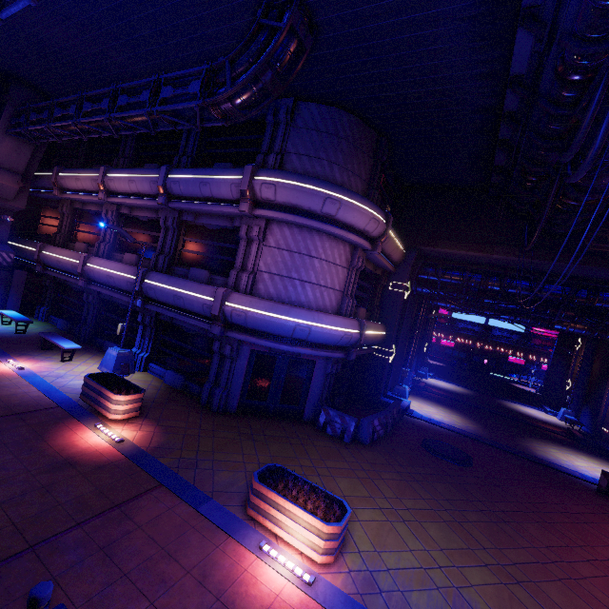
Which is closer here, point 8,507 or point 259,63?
point 8,507

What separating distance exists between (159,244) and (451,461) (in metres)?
15.9

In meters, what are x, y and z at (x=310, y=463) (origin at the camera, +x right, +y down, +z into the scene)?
(0.20, 5.04, 9.62)

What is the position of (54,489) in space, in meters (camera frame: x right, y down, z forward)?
(-5.17, 3.83, 6.30)

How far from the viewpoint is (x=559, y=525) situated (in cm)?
941

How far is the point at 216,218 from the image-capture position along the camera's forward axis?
13.3 m

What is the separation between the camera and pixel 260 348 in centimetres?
1215

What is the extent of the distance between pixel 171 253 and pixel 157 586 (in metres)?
12.2

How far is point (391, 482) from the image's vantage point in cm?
962

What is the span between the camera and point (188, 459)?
839 centimetres

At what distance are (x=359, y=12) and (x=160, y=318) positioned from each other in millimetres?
13120

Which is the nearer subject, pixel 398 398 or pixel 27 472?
pixel 27 472

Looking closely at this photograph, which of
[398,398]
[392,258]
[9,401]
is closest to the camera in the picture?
[9,401]

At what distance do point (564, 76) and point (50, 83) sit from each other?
70.0ft

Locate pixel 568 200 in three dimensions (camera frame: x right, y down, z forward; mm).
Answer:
(9329, -3681, 10758)

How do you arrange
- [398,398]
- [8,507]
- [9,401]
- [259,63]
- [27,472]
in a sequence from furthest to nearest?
[398,398] → [9,401] → [259,63] → [27,472] → [8,507]

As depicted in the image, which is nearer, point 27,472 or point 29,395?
point 27,472

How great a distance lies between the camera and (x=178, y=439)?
926 centimetres

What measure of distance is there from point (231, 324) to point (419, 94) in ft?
33.9

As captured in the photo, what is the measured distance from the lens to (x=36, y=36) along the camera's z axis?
1201 centimetres

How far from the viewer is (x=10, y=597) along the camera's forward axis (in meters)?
4.28

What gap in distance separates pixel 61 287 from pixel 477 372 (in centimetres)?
5552

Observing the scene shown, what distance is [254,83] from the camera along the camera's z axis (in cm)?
869
